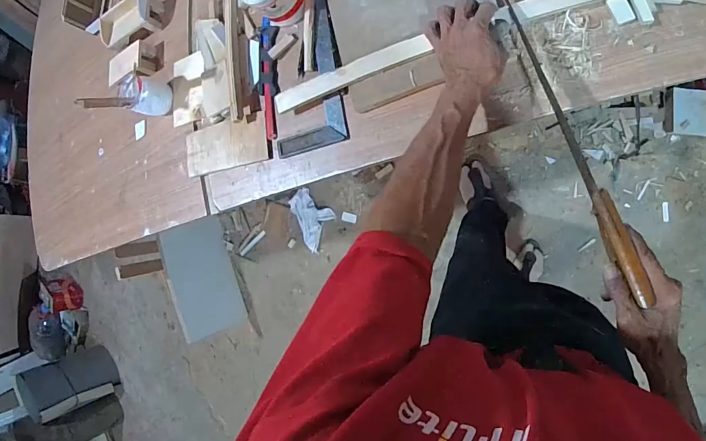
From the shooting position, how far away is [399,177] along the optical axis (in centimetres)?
39.3

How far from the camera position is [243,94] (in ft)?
2.097

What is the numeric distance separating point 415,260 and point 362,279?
0.192 feet

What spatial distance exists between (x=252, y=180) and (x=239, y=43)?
0.225 m

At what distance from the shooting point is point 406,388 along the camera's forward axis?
253 millimetres

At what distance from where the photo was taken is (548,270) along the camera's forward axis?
3.981ft

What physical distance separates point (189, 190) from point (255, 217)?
0.849 metres

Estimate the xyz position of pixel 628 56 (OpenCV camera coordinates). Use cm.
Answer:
(36.4, -22.4, 44.8)

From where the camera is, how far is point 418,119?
1.849 ft

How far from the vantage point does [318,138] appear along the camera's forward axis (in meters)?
0.610

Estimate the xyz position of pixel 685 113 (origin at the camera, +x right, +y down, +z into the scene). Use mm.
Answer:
(985, -315, 944)

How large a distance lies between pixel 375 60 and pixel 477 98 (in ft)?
0.569

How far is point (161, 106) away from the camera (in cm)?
72.7

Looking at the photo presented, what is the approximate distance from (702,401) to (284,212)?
171.9cm

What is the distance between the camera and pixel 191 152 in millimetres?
703

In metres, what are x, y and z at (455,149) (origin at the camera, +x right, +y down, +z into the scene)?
(0.107, -0.074, 0.425)

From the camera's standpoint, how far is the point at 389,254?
355mm
